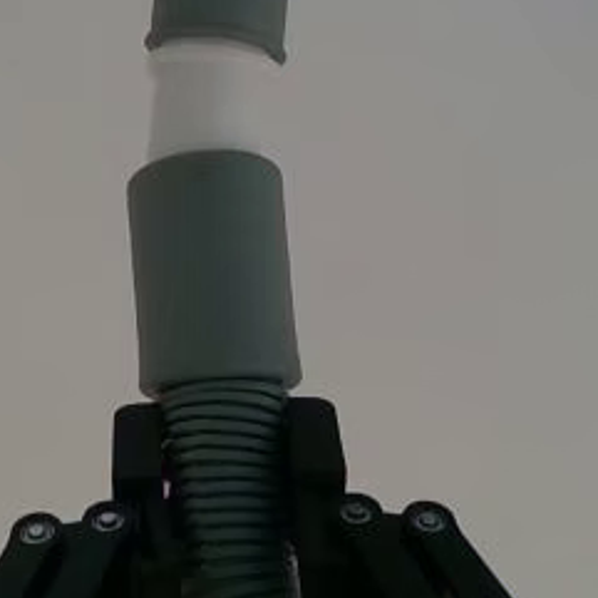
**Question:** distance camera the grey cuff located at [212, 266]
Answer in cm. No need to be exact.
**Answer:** Measured from the camera, the grey cuff located at [212, 266] is 17 cm away.

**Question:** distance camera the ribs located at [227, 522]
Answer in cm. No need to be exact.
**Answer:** Measured from the camera, the ribs located at [227, 522] is 16 cm away.

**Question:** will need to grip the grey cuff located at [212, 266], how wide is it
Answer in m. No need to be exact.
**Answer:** Measured across, the grey cuff located at [212, 266] comes to 0.03 m.

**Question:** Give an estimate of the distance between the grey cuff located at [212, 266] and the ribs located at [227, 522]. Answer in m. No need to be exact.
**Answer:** The distance from the grey cuff located at [212, 266] to the ribs located at [227, 522] is 0.04 m.

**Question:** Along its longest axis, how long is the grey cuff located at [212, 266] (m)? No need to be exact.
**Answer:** End to end, the grey cuff located at [212, 266] spans about 0.04 m.

